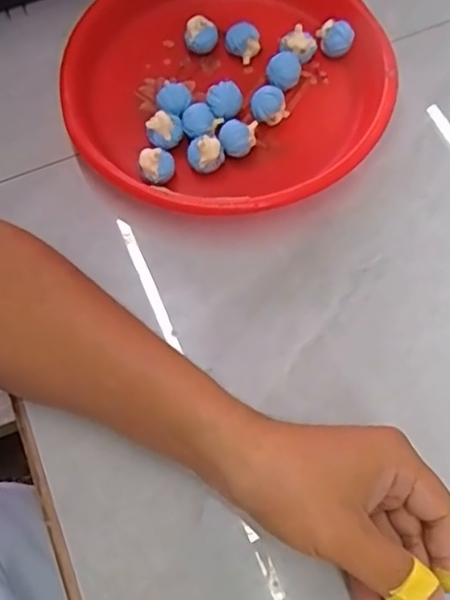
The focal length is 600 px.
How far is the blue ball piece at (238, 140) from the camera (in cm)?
46.9
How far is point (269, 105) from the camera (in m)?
0.47
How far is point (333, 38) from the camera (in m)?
0.49
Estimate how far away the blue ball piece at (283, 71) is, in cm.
48.8
